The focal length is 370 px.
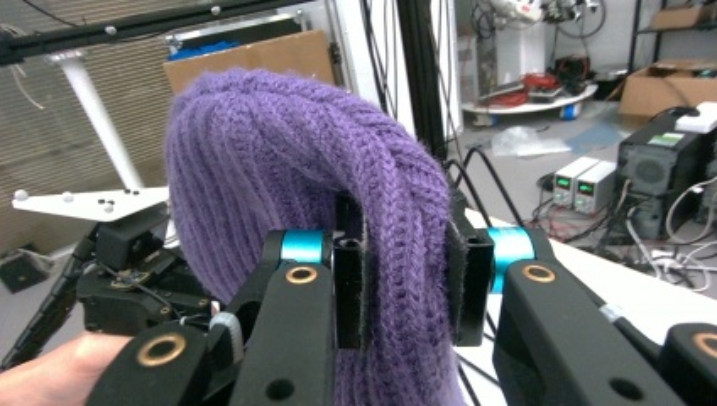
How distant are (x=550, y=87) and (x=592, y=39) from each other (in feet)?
2.29

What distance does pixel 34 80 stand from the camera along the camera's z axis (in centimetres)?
181.2

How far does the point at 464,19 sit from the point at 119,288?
3061 mm

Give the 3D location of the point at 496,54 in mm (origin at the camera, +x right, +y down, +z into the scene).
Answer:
(1009, -1080, 2688)

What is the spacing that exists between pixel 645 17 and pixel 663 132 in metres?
1.76

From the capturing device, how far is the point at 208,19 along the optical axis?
0.93 meters

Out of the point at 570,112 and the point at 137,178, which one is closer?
the point at 137,178

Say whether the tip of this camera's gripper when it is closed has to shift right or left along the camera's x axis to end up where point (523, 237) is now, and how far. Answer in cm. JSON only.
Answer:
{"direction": "right", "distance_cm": 3.0}

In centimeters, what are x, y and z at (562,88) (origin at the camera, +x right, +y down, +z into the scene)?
(140.3, -78.1, 252.2)

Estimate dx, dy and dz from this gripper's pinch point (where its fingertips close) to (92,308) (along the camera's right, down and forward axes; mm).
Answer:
(-180, 62, 122)

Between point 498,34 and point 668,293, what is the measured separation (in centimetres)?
270.4

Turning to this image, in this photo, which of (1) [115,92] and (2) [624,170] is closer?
(2) [624,170]

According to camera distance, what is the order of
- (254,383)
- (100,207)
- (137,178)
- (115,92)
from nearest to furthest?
(254,383) < (100,207) < (137,178) < (115,92)

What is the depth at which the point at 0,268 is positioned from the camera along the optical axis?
5.706 ft

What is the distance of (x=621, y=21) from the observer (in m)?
2.59

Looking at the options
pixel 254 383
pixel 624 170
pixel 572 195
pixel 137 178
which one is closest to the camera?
pixel 254 383

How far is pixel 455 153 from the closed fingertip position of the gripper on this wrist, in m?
2.38

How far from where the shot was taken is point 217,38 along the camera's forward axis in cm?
173.0

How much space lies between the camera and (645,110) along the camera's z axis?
2.06 metres

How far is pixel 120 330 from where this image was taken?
0.775 feet

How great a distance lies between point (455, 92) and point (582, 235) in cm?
120.4

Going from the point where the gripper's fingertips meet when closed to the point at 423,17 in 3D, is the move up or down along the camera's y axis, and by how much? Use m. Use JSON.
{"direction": "up", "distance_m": 0.602}

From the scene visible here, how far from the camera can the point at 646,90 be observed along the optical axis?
202.0 cm

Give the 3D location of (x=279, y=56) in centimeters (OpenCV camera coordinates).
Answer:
(-36.3, -66.7, 168.3)

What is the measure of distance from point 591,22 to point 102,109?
127.59 inches

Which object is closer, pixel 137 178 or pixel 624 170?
pixel 624 170

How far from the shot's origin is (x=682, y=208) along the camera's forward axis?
1.27 metres
